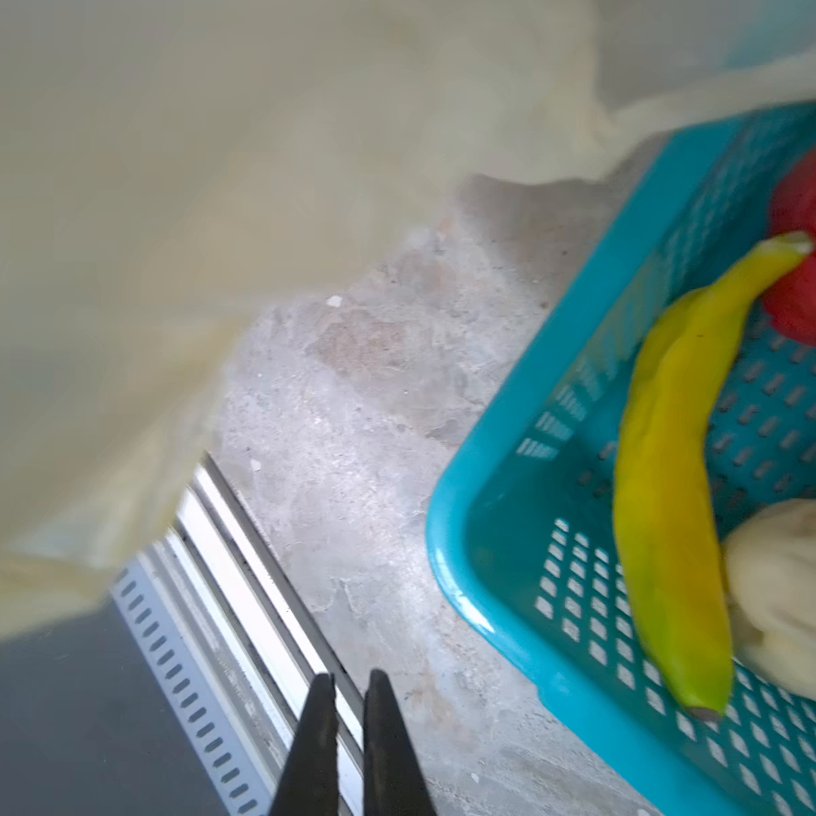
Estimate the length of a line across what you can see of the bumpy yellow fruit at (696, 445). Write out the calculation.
Physical size ≈ 13.8 cm
Edges: (656, 662), (729, 270)
Size in the image = √((729 − 656)² + (662 − 270)²) = 399 px
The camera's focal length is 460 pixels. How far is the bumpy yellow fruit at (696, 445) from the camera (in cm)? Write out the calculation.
Distance = focal length × physical size / size in the image = 460 × 13.8 / 399 = 15.9 cm
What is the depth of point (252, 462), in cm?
30.9
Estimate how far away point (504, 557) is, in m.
0.166
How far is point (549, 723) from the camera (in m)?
0.245
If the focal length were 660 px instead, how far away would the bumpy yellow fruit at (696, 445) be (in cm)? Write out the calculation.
Distance = focal length × physical size / size in the image = 660 × 13.8 / 399 = 22.8 cm
